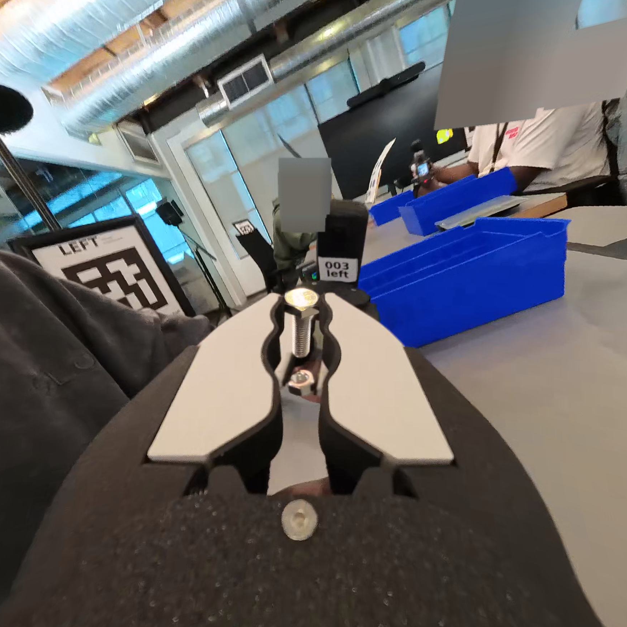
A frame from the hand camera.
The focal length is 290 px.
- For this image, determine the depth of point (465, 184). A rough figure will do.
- approx. 89 centimetres
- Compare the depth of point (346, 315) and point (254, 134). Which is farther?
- point (254, 134)
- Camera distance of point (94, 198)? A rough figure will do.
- approx. 427 centimetres
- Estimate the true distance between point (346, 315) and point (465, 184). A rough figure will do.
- approx. 97 centimetres
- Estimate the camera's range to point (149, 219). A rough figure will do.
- approx. 473 centimetres
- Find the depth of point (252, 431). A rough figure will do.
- approx. 7 centimetres
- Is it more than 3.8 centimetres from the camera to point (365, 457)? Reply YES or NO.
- YES
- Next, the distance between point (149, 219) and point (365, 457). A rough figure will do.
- approx. 562 centimetres
